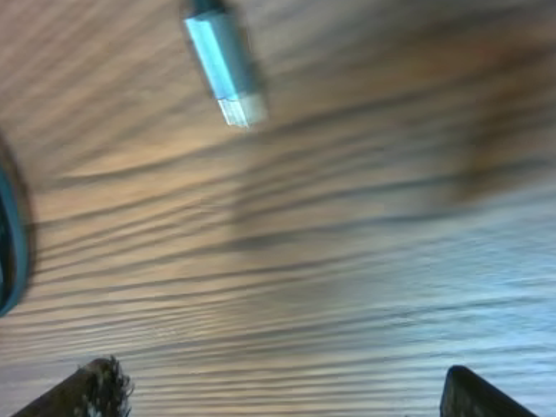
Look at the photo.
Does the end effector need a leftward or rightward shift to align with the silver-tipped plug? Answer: left
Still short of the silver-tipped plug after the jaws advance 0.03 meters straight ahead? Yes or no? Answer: yes
